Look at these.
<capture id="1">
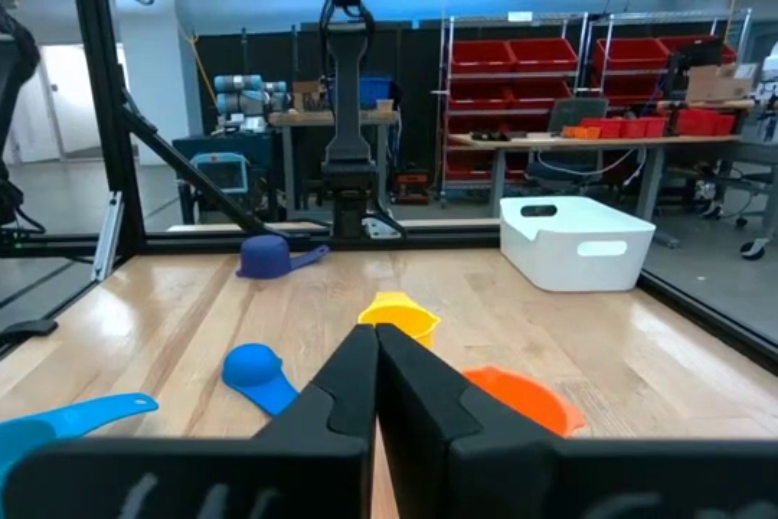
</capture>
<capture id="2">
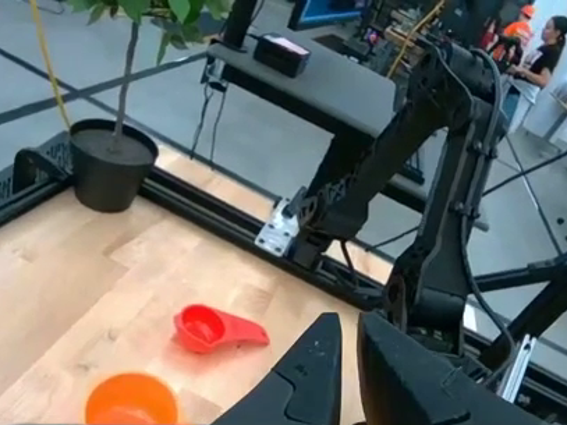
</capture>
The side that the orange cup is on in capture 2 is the left.
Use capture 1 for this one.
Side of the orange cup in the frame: right.
